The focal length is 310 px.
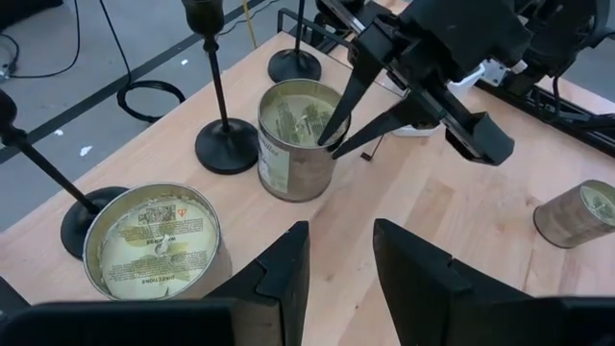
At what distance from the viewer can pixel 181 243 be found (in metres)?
0.203

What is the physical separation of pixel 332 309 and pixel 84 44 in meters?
2.099

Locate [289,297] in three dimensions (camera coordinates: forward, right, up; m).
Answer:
(0.066, -0.004, -0.026)

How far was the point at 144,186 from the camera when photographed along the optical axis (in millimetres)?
202

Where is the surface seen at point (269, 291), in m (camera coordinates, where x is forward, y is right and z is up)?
(0.060, -0.008, -0.022)

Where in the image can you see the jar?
(338,104)

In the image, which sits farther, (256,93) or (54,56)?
(54,56)

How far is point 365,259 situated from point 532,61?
51.4 cm

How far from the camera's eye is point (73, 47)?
1725 millimetres

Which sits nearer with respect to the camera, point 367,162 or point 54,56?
point 367,162

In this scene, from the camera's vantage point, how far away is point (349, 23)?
0.732ft

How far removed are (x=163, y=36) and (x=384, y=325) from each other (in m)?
2.065

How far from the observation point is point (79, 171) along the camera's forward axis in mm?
1358

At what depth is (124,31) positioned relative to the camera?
6.090ft

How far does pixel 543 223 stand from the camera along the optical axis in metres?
0.498

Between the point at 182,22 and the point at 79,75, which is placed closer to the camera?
the point at 79,75

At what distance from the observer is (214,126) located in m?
0.325

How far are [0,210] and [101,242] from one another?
4.993ft
